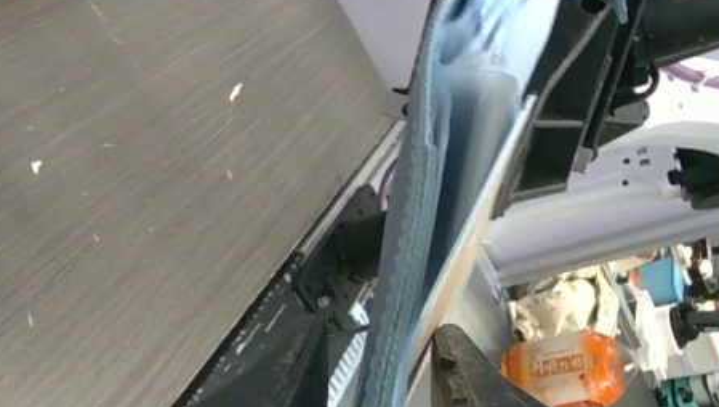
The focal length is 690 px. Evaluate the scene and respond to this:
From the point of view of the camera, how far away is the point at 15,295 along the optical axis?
439 millimetres

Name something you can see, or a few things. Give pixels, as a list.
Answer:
- holder (429, 202)

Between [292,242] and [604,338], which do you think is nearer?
[292,242]

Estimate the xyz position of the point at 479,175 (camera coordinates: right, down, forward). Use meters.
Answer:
(0.021, -0.005, 0.122)

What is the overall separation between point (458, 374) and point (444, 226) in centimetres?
2.8

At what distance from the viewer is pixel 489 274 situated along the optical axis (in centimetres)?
102.3

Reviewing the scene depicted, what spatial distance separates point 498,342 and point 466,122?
0.90 metres

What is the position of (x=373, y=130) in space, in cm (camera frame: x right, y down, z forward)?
(1.9, -9.0, 87.1)

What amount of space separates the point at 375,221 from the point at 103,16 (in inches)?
12.60

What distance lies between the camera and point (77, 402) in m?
0.45

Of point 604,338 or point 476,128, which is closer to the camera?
point 476,128

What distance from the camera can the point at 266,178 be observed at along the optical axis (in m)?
0.67

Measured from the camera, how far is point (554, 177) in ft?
0.81

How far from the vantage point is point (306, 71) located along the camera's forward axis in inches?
30.87

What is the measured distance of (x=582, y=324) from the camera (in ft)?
3.41

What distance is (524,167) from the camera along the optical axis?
0.791 feet

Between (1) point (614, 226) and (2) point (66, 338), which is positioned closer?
(2) point (66, 338)

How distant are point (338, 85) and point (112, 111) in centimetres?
34.1
